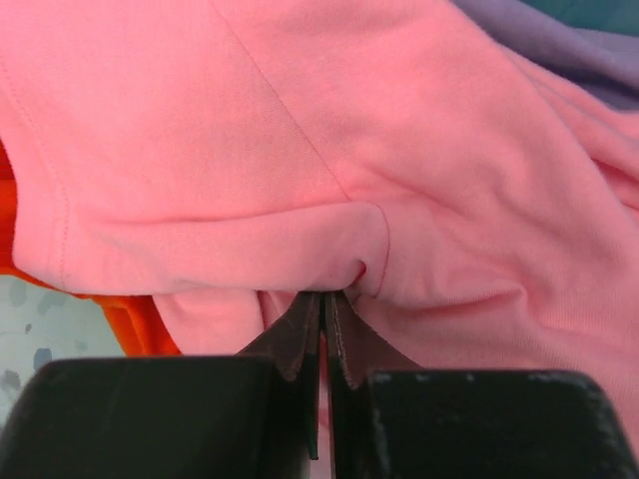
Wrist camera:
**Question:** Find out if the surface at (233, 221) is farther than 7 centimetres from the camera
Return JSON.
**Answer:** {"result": true}

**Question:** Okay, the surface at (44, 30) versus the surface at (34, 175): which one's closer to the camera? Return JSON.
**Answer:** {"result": "surface at (44, 30)"}

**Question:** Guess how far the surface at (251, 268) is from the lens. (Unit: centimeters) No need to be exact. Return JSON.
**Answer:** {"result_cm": 13}

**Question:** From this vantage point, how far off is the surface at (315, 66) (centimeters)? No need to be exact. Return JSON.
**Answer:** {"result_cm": 12}

